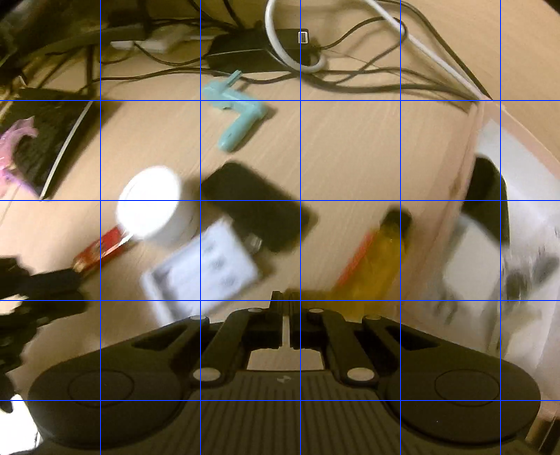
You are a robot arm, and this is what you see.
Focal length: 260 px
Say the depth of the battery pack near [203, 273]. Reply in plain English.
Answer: It's about 175 millimeters away.
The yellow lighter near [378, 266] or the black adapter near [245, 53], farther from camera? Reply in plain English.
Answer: The black adapter is more distant.
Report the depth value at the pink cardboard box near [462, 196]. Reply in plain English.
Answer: Approximately 131 millimeters.
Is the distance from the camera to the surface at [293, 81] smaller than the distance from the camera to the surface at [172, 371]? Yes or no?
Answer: no
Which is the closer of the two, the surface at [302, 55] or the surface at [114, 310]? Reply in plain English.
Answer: Should be the surface at [114, 310].
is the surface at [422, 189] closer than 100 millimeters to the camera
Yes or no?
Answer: no
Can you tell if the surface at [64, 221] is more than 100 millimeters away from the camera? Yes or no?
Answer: yes
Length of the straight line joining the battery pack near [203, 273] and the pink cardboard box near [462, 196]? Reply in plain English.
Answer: Close to 178 millimeters.
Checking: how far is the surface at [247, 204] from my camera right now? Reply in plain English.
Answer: Its depth is about 198 millimeters.
